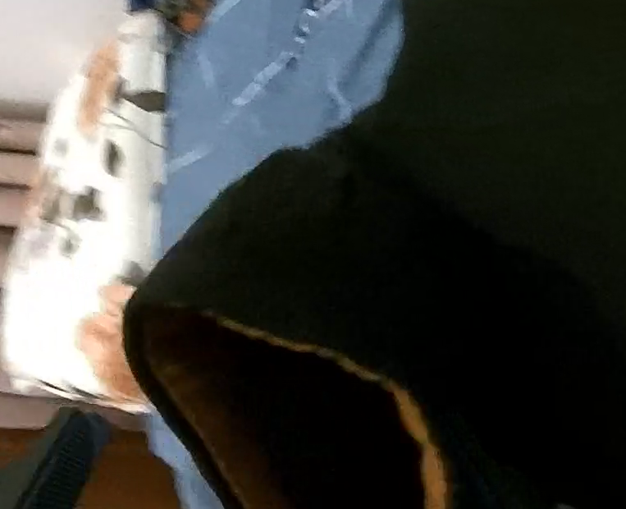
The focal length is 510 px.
What's the depth of the surface at (587, 99) in this frame? roughly 4 in
what depth is the surface at (140, 239) at roughly 25 in
Report the depth value at the surface at (547, 74). roughly 5 in
Work out how far the surface at (51, 407) is from the camera's viewpoint. roughly 37 in
Which is closer to the camera if you compare the surface at (394, 71) and the surface at (138, 63)? the surface at (394, 71)
